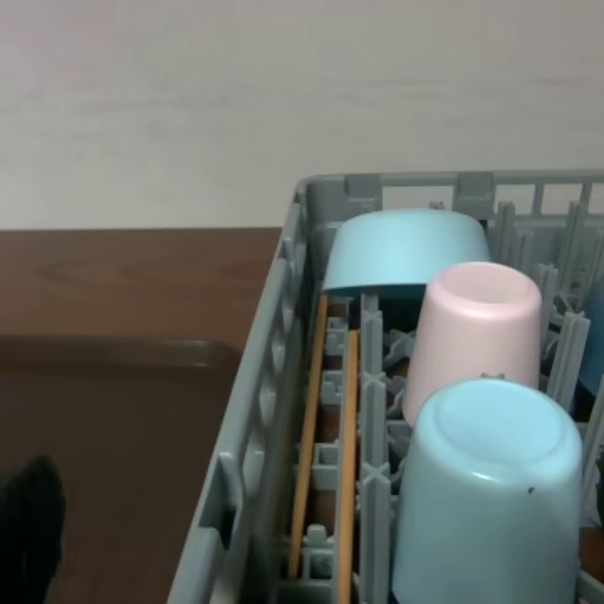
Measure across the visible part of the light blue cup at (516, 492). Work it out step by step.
Real size ≈ 5.9 cm
Opposite edges: (402, 489), (580, 494)
Apparent size = sqrt((580 - 402)^2 + (494 - 489)^2) = 178 px
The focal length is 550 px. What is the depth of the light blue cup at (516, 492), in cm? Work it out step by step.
Depth = focal length * real size / apparent size = 550 * 5.9 / 178 = 18.2 cm
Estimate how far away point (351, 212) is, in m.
0.48
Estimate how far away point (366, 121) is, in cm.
56.1
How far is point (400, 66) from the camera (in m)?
0.53
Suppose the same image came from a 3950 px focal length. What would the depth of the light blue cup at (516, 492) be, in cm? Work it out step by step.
Depth = focal length * real size / apparent size = 3950 * 5.9 / 178 = 130.9 cm
